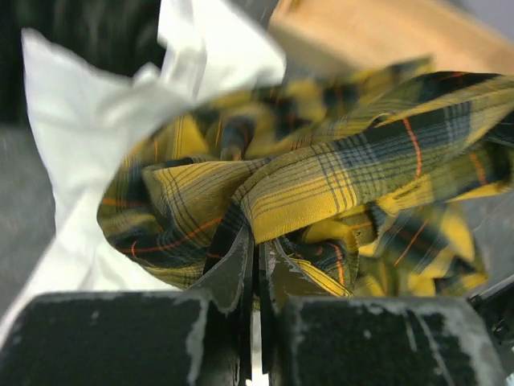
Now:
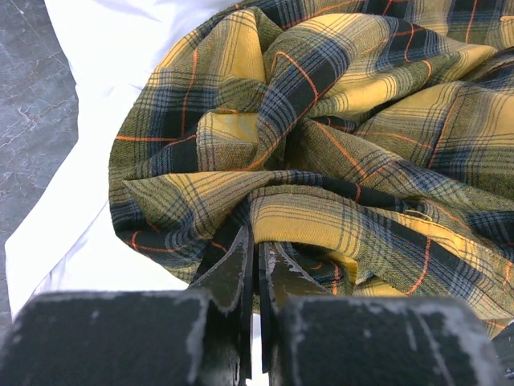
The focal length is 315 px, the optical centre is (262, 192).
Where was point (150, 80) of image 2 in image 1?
[117, 174]
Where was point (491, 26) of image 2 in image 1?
[353, 104]
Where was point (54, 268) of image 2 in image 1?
hidden
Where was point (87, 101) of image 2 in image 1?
[62, 201]
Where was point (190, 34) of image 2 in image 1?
[143, 140]
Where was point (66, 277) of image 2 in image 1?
hidden
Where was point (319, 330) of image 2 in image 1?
on the gripper
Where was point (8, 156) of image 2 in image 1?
out of view
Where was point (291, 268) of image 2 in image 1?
on the gripper
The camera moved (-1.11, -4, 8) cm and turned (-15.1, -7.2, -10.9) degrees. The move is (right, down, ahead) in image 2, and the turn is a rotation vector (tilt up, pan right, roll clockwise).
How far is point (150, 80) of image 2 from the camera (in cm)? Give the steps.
Match in image 1: (117, 174)
Lens distortion: small
Without the rotation = (117, 174) rotated by (15.1, 7.2, 10.9) degrees = (169, 66)
Disparity in x = 169 - 150 = 19 px
Pixels from centre = 169 - 262 = -93 px
Depth = (focal length · move right - pixels from centre · move ahead) / disparity = (315 · (-1.11) - (-93) · 8) / 19 = (-349.65 - (-744)) / 19 = 394.35 / 19 = 20.8 cm
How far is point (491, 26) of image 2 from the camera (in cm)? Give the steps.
Match in image 1: (353, 104)
Lens distortion: small
Without the rotation = (353, 104) rotated by (15.1, 7.2, 10.9) degrees = (438, 25)
Disparity in x = 438 - 491 = -53 px
Pixels from centre = 438 - 262 = 176 px
Depth = (focal length · move right - pixels from centre · move ahead) / disparity = (315 · (-1.11) - 176 · 8) / (-53) = (-349.65 - 1408) / (-53) = -1757.65 / (-53) = 33.2 cm
